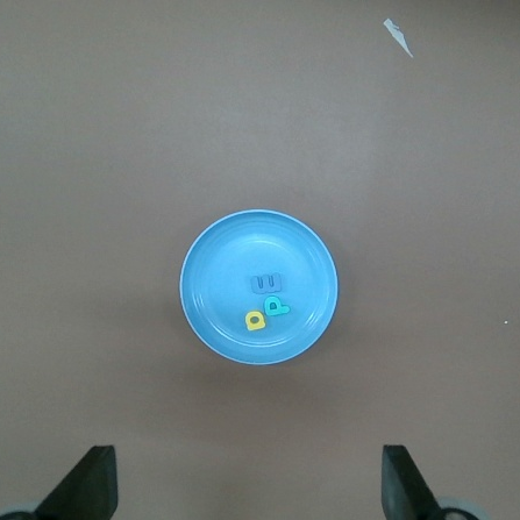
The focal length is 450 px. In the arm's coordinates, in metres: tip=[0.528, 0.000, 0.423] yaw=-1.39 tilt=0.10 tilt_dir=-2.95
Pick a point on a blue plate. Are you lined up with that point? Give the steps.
Blue plate: at (258, 276)
Going straight down, the gripper lands at: (270, 270)
Error right in the picture: about -0.016 m
Error up in the picture: about -0.006 m
Picture right, in the arm's axes = (cos(yaw), sin(yaw)) = (cos(-1.39), sin(-1.39)) = (0.180, -0.984)
Picture up, in the arm's axes = (-sin(yaw), cos(yaw)) = (0.984, 0.180)
Move = error right * picture right + error up * picture up = -0.016 * (0.180, -0.984) + (-0.006) * (0.984, 0.180) = (-0.009, 0.015) m
Target = tip + move = (0.528, 0.000) + (-0.009, 0.015) = (0.519, 0.015) m
Distance to move = sqrt((-0.009)^2 + 0.015^2) = 0.017 m
Lined up (within 0.02 m)? 0.017 < 0.02, so yes
